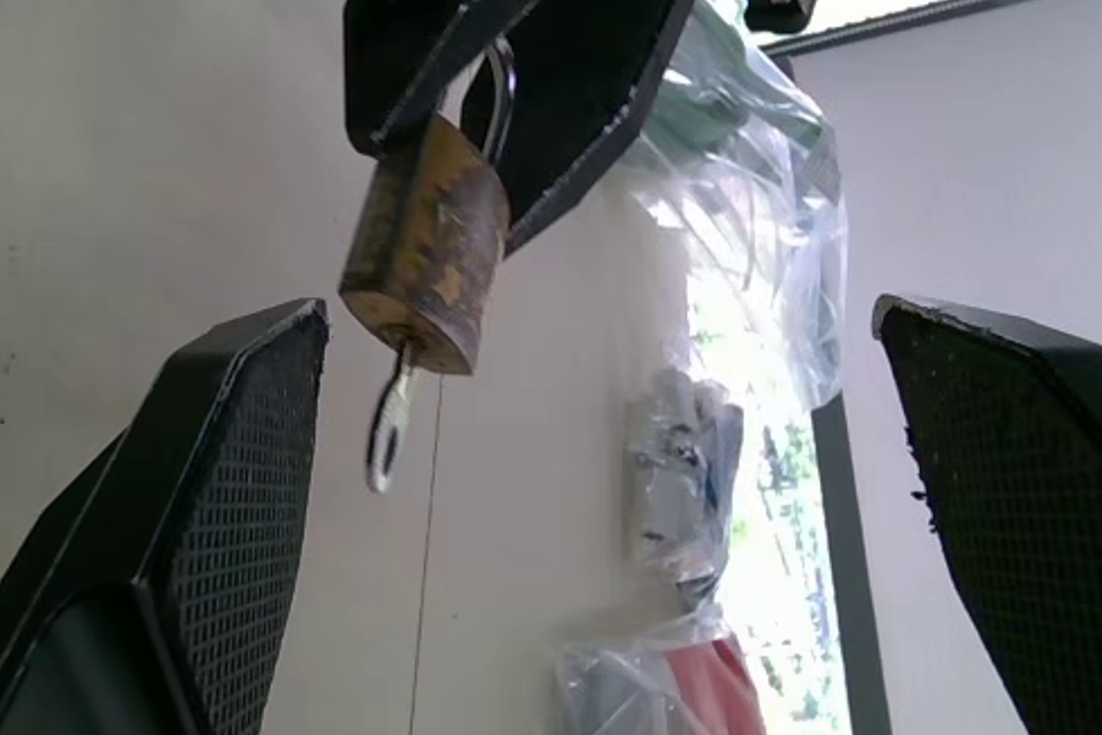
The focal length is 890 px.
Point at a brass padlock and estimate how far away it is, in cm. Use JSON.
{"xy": [424, 255], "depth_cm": 10.0}
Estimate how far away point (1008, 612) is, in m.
0.075
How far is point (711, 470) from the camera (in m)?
0.473
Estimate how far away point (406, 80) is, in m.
0.095
